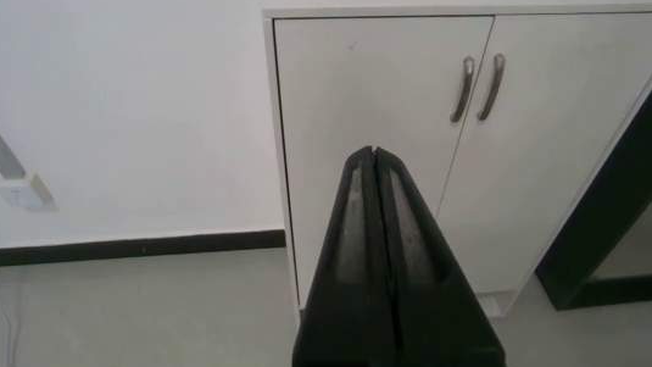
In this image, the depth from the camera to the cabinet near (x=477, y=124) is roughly 48.4 centimetres.
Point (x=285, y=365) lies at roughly 82.5 centimetres from the camera.
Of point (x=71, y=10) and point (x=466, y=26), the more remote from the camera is point (x=71, y=10).
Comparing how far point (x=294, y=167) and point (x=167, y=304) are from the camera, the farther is point (x=167, y=304).
